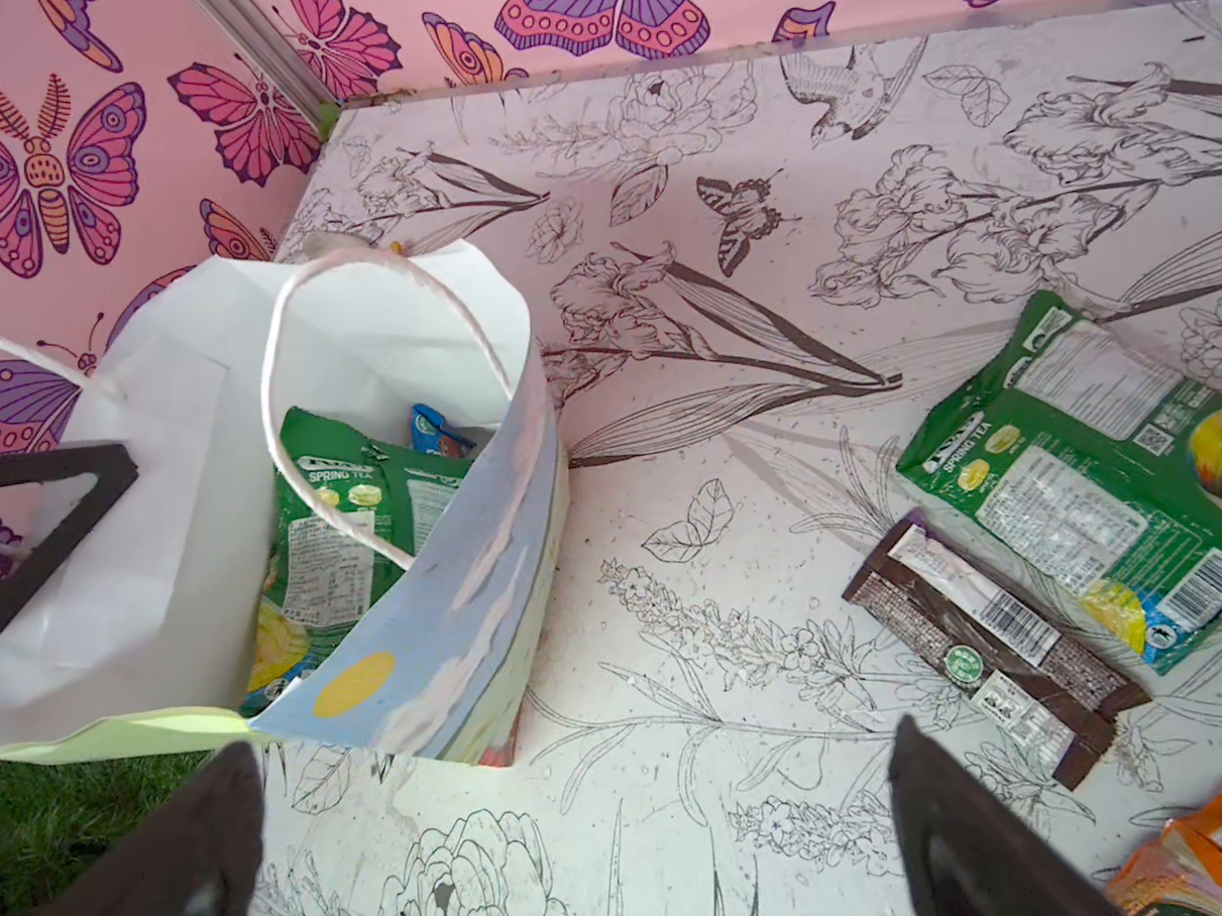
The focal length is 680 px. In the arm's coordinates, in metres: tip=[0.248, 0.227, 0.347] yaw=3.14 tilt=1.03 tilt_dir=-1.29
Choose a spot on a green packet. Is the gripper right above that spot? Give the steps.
Green packet: pixel (1144, 485)
Where the gripper would land: (838, 785)
Gap right in the picture: about 0.168 m
Gap up in the picture: about 0.117 m
Picture right, in the arm's axes = (cos(yaw), sin(yaw)) = (cos(3.14), sin(3.14)) = (-1.000, 0.002)
Picture up, in the arm's axes = (-sin(yaw), cos(yaw)) = (-0.002, -1.000)
Move = gap right * picture right + gap up * picture up = 0.168 * (-1.000, 0.002) + 0.117 * (-0.002, -1.000) = (-0.168, -0.117) m
Goal = tip + move = (0.248, 0.227) + (-0.168, -0.117) = (0.080, 0.110) m
Length of the move = sqrt((-0.168)^2 + (-0.117)^2) = 0.205 m
Lined up (within 0.02 m)? 0.205 >= 0.02, so no
